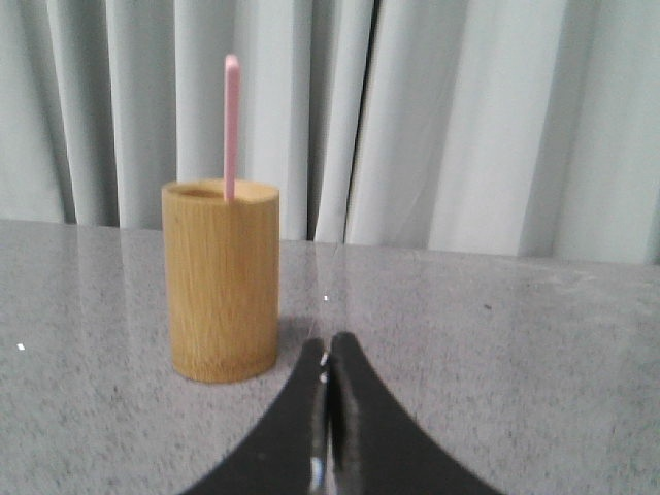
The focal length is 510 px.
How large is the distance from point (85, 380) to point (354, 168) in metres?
0.440

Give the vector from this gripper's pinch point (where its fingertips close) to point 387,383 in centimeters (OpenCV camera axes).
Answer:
(4.1, 7.5, 25.1)

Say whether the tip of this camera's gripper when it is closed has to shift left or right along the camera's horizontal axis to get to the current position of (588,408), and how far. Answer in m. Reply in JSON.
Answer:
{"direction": "right", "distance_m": 0.175}

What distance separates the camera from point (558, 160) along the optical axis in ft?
2.229

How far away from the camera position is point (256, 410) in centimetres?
32.8

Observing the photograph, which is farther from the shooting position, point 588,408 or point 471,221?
point 471,221

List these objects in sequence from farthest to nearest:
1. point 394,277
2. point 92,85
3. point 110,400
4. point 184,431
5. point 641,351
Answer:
point 92,85 → point 394,277 → point 641,351 → point 110,400 → point 184,431

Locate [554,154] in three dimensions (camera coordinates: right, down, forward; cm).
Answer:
(29.9, -10.7, 67.1)

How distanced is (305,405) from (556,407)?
1.058 feet

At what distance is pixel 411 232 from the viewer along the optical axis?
730 millimetres

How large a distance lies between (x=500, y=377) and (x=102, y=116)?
631 millimetres

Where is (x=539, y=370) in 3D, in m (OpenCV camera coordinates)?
(0.165, 0.105, 0.397)

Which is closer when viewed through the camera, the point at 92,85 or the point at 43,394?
the point at 43,394

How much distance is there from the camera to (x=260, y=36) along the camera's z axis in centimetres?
66.0

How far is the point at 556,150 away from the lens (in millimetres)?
672

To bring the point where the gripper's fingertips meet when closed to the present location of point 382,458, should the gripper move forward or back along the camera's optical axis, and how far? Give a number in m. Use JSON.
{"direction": "back", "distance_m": 0.049}

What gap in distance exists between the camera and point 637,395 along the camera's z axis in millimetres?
369

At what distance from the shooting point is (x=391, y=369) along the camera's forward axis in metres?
0.387

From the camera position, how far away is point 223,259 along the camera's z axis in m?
0.330

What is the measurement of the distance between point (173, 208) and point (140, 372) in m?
0.125

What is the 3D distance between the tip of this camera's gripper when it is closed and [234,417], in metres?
0.228

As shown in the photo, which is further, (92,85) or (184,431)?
(92,85)

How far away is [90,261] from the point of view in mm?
589

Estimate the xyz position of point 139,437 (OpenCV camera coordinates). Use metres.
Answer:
(-0.109, 0.118, 0.298)

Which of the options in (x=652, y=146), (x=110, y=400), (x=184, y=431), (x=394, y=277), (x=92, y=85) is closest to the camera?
(x=184, y=431)

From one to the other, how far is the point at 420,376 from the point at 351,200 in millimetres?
361

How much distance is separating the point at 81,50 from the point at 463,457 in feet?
2.223
